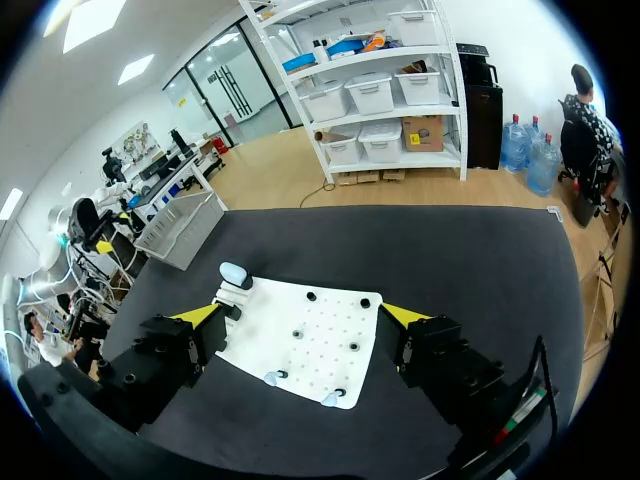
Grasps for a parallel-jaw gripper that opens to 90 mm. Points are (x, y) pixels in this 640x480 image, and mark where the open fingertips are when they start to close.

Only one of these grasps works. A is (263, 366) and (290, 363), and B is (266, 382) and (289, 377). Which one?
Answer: B

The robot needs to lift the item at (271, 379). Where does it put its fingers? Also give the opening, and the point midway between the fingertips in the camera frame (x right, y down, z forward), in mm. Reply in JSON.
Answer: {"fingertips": [[257, 382], [299, 376]], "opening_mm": 61, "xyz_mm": [-38, 189, 222]}

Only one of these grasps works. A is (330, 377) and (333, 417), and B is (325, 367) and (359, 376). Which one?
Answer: A

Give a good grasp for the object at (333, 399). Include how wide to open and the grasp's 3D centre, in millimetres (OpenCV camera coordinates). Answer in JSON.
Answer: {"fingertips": [[313, 386], [353, 410]], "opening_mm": 59, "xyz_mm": [29, 191, 188]}

